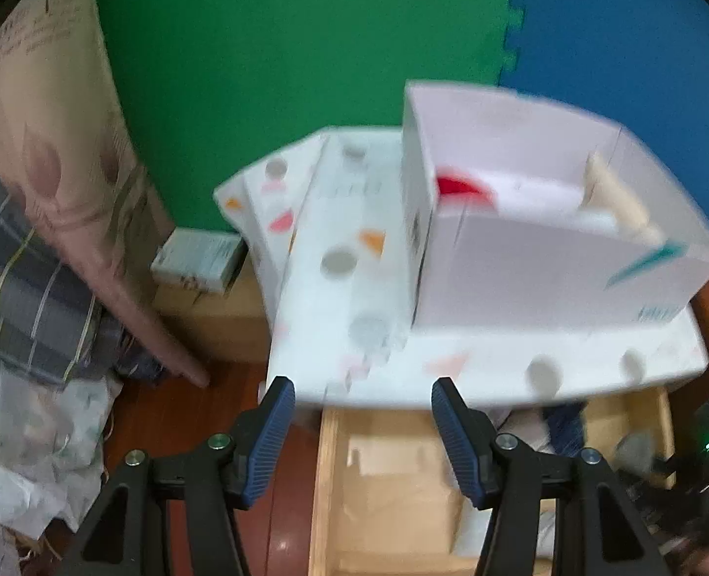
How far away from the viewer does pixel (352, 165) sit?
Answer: 34.2 cm
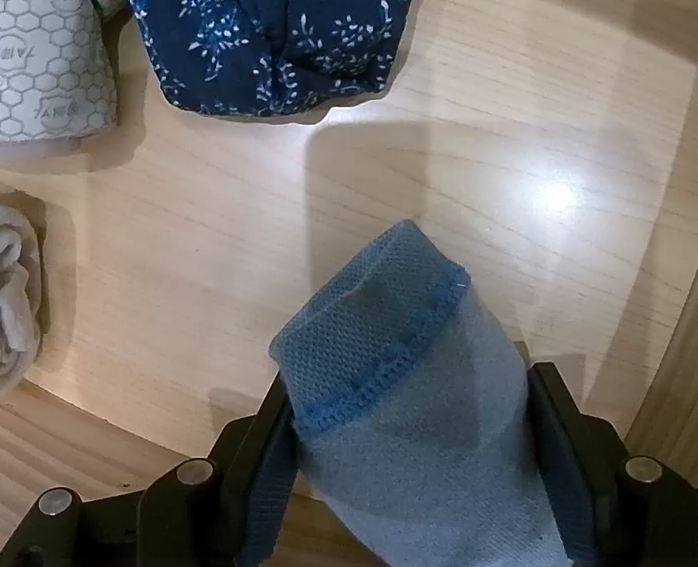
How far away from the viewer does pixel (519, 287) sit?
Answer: 16.3 cm
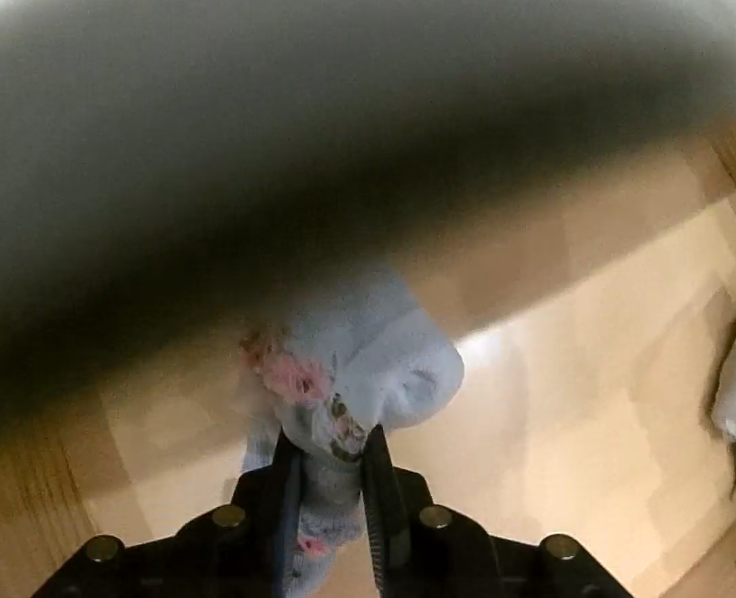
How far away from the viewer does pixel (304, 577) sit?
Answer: 10.4 cm
